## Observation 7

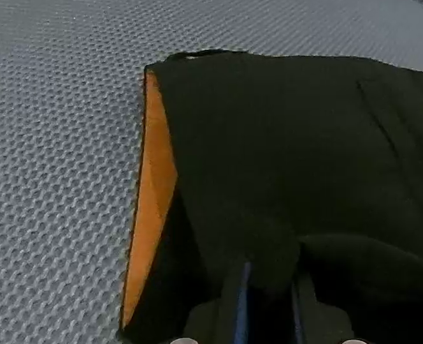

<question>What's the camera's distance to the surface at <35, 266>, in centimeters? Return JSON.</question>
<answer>{"answer_cm": 16.1}</answer>
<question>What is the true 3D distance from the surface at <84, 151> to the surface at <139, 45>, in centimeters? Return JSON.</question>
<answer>{"answer_cm": 9.6}</answer>
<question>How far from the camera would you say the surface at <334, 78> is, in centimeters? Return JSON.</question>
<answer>{"answer_cm": 22.7}</answer>
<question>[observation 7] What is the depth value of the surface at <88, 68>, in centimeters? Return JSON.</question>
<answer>{"answer_cm": 23.7}</answer>
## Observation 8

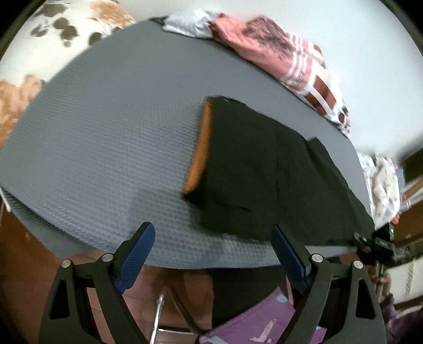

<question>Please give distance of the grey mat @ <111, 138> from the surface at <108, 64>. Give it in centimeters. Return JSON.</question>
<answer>{"answer_cm": 16.7}</answer>
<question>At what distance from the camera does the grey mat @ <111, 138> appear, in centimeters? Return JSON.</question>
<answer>{"answer_cm": 15.5}</answer>
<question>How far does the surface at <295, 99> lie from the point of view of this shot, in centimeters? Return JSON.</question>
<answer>{"answer_cm": 42.9}</answer>
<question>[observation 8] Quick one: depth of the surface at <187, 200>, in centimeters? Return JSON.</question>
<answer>{"answer_cm": 16.8}</answer>
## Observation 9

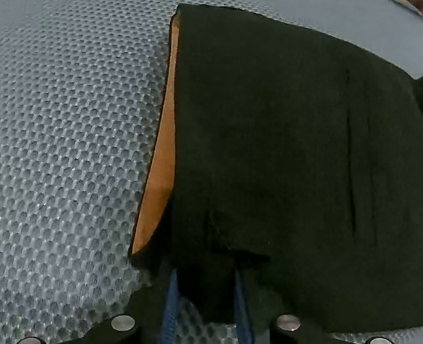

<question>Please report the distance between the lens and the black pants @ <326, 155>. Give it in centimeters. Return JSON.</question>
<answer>{"answer_cm": 15.9}</answer>
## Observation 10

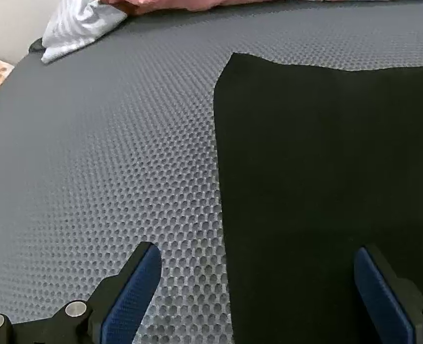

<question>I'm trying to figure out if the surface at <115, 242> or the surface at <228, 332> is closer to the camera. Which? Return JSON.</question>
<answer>{"answer": "surface at <228, 332>"}</answer>
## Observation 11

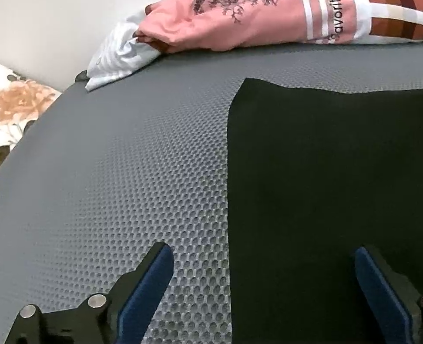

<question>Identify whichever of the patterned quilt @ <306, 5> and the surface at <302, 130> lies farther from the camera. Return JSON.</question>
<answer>{"answer": "patterned quilt @ <306, 5>"}</answer>
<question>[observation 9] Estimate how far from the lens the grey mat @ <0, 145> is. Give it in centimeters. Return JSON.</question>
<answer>{"answer_cm": 13.5}</answer>
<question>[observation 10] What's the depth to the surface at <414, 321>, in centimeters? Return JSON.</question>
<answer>{"answer_cm": 6.0}</answer>
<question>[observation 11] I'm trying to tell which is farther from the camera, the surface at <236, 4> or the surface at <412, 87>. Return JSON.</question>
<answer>{"answer": "surface at <236, 4>"}</answer>
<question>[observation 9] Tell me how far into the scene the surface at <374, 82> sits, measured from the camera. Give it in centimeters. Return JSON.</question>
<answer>{"answer_cm": 19.3}</answer>
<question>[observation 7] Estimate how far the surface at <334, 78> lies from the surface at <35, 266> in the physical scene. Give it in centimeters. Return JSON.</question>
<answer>{"answer_cm": 19.5}</answer>
